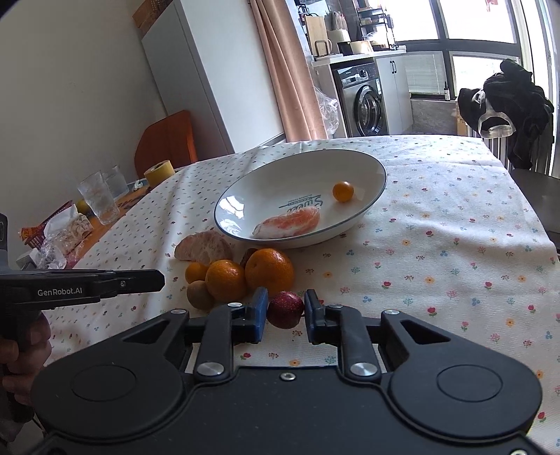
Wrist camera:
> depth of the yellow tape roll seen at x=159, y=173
The yellow tape roll seen at x=159, y=173 sits about 609 millimeters away.
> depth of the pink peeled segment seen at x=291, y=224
The pink peeled segment seen at x=291, y=224 sits about 268 millimeters away.
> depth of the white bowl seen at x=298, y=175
The white bowl seen at x=298, y=175 sits about 371 millimeters away.
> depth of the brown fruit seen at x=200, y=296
The brown fruit seen at x=200, y=296 sits about 224 millimeters away.
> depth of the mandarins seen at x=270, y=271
The mandarins seen at x=270, y=271 sits about 207 millimeters away.
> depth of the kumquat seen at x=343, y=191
The kumquat seen at x=343, y=191 sits about 296 millimeters away.
